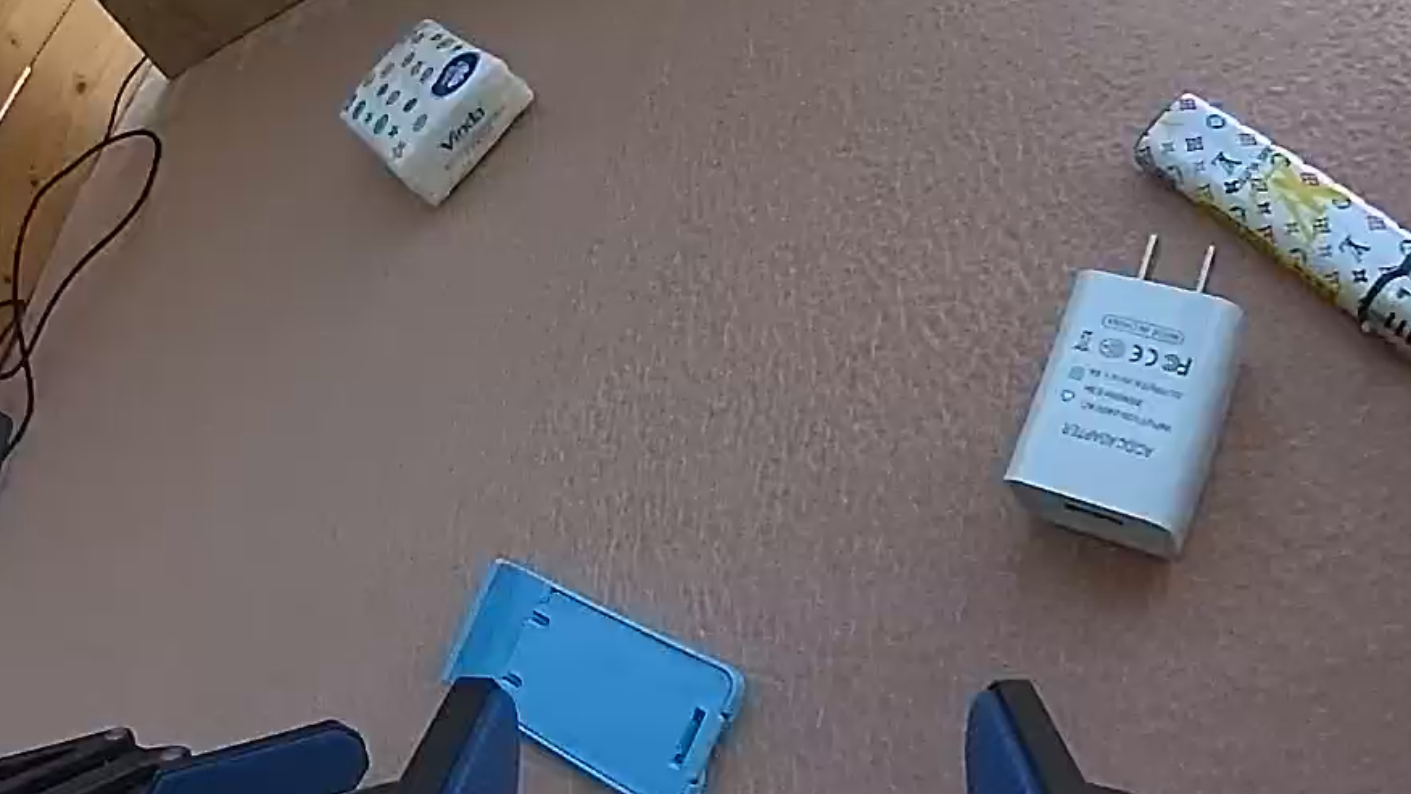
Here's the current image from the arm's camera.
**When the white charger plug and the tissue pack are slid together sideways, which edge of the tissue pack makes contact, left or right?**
right

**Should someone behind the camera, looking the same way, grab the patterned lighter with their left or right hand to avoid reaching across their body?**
right

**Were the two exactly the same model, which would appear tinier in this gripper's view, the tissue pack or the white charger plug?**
the tissue pack

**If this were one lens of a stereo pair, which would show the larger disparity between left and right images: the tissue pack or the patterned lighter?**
the patterned lighter

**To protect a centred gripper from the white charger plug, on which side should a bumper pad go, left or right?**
right

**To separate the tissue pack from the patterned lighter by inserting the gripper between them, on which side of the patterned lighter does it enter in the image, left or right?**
left

